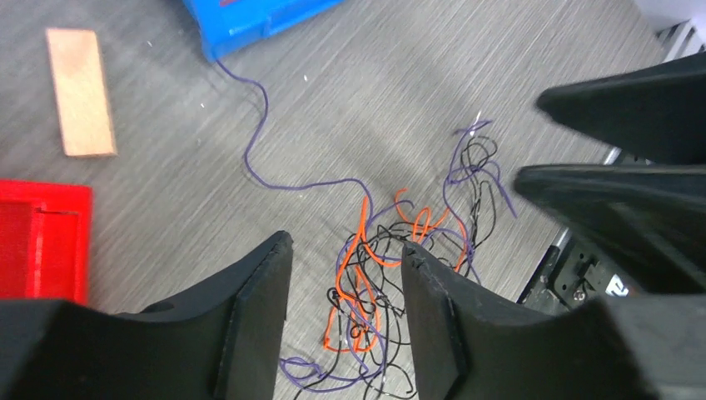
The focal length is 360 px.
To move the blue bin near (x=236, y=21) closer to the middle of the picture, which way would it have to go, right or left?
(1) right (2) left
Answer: (1) right
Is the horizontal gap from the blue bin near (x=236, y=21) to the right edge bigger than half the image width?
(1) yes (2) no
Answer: (1) yes
